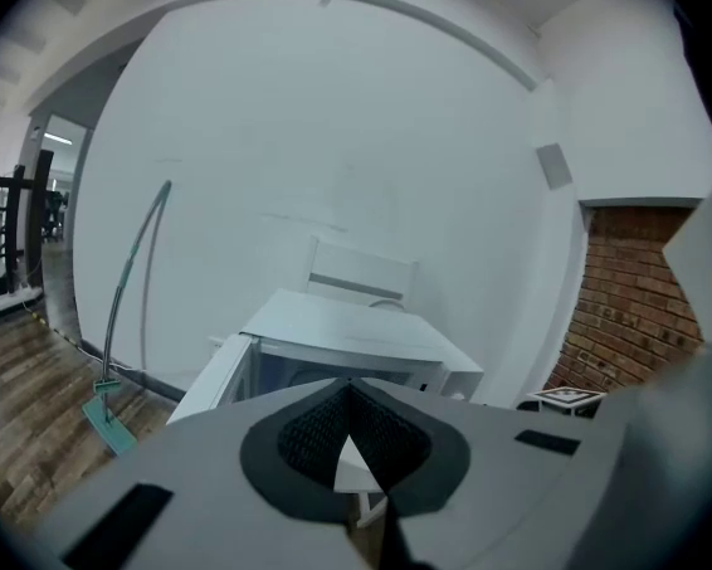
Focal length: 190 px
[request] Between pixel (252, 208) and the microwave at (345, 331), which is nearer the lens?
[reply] the microwave at (345, 331)
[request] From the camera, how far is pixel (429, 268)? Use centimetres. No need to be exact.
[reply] Its depth is about 65 cm.
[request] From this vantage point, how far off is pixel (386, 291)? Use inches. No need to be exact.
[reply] 24 in.
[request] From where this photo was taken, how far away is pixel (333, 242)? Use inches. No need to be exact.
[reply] It's roughly 23 in from the lens.
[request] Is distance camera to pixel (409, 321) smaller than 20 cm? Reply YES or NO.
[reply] NO.
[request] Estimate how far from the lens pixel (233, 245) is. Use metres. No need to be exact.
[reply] Pixel (233, 245) sits about 0.53 m away.
